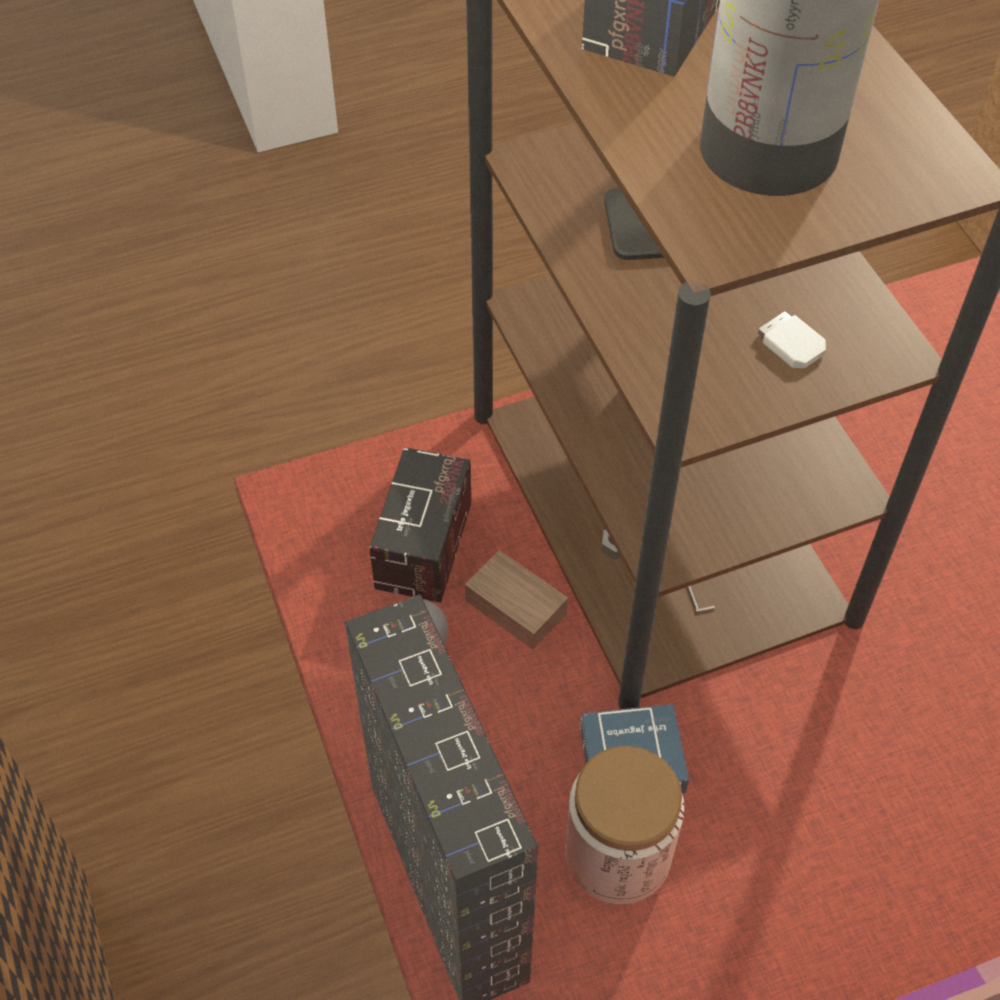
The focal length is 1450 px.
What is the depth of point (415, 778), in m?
0.93
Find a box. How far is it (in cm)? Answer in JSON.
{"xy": [445, 800], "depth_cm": 92.1}
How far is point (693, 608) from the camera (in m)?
1.31
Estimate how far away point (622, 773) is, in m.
1.10
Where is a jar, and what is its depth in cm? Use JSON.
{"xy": [623, 824], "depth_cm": 107.4}
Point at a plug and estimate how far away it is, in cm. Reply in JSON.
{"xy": [793, 340], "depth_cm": 103.8}
